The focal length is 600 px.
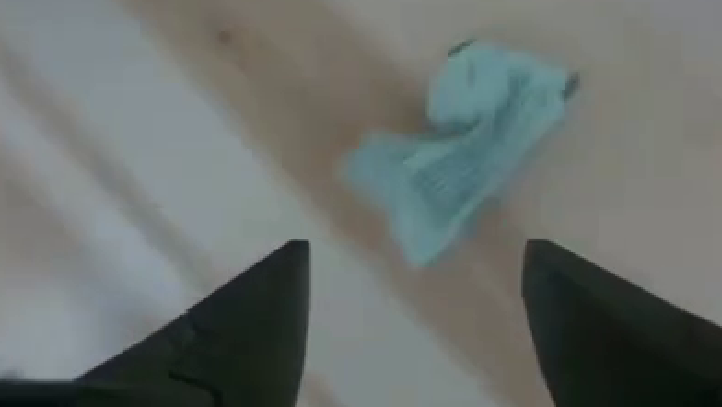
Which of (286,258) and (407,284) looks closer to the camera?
(286,258)

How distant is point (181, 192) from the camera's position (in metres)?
0.161

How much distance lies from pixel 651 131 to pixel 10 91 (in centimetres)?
16.6

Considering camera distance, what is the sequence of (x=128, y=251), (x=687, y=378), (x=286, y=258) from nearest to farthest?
1. (x=687, y=378)
2. (x=286, y=258)
3. (x=128, y=251)

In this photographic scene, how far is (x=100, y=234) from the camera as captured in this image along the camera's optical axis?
0.171 m

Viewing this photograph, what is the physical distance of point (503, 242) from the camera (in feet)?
0.479

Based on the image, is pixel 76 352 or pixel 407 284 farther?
pixel 76 352

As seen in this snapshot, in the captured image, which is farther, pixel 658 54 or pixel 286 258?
pixel 658 54

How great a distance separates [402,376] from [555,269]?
0.082 metres

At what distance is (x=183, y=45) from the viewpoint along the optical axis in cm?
14.8

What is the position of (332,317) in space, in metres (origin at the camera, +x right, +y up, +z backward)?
(-0.008, -0.030, -0.163)

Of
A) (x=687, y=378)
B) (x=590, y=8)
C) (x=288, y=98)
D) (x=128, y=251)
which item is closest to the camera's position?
(x=687, y=378)

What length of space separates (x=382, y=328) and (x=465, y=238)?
34 millimetres

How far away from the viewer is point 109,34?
152 millimetres

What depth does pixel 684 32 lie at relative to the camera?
123mm

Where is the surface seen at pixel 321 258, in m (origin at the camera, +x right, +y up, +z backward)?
(-0.010, -0.014, -0.158)

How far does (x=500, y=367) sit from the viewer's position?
0.514ft

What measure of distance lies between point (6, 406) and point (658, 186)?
133 mm

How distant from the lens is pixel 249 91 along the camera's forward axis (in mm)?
148

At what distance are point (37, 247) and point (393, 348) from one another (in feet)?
0.358

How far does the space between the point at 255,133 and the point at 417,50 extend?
0.046 meters

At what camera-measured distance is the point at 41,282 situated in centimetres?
18.2

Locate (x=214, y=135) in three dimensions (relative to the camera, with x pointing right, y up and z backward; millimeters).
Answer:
(-38, 18, -154)
